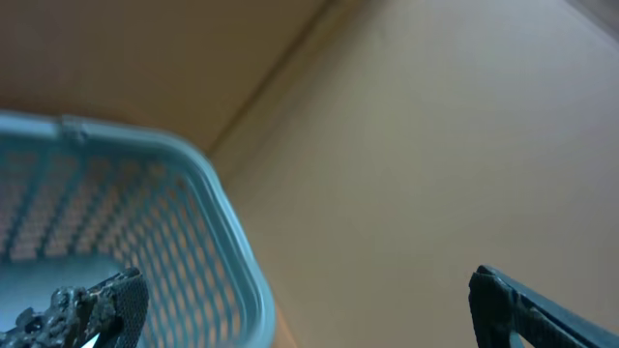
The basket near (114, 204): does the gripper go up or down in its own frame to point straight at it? It's down.
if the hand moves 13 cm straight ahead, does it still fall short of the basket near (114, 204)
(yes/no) yes
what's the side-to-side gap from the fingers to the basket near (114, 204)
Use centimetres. Roughly 27.8 cm left for the basket near (114, 204).
